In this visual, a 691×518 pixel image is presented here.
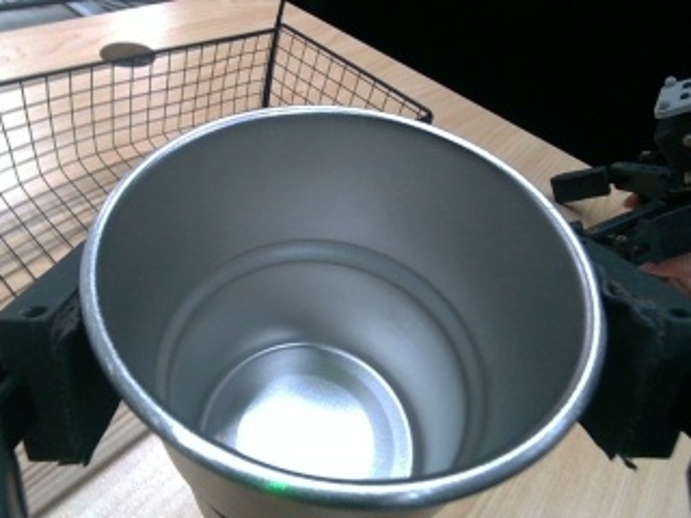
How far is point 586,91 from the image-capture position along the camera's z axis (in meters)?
0.807

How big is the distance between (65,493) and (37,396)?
15.3 centimetres

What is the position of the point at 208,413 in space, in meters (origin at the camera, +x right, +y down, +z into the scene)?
(-0.033, 0.037, 0.109)

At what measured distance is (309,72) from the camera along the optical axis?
46.8 centimetres

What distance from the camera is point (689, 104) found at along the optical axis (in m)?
0.277

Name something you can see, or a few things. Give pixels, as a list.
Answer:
- cup (342, 324)

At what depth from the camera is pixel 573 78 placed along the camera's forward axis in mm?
808

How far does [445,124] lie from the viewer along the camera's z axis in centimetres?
46.4

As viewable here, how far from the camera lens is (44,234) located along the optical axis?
0.852 feet

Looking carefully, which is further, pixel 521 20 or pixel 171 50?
pixel 521 20

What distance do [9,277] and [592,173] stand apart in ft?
1.356

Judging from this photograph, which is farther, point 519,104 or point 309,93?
point 519,104

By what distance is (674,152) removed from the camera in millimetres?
294

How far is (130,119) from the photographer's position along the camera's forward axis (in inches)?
12.51

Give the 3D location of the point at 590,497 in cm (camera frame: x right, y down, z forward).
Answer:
(11.9, 11.7, 23.9)

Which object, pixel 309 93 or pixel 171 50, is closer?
pixel 171 50

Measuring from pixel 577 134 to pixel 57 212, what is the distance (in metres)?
0.837

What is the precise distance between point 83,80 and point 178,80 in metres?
0.079
